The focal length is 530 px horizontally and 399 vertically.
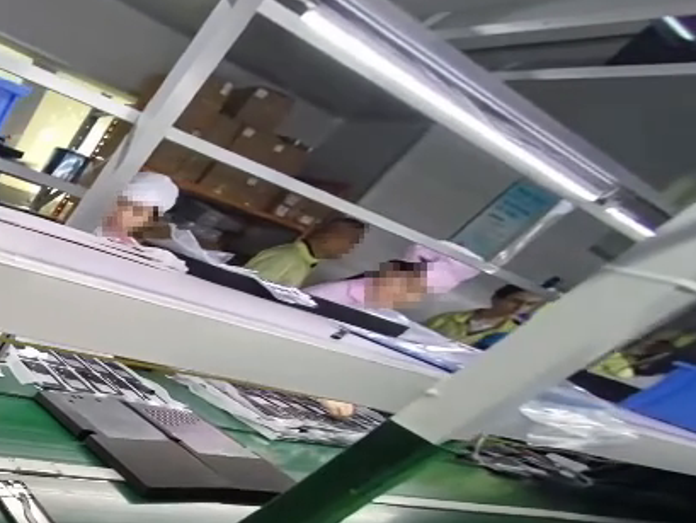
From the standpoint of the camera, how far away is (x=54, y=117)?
3137 millimetres

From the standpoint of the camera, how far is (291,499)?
2.034ft

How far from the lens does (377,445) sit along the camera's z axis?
641 millimetres

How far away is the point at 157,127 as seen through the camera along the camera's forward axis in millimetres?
1036

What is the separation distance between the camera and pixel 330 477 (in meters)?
0.630

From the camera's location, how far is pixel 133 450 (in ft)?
3.662

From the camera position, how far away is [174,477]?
1103 millimetres

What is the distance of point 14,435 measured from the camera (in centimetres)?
92.7
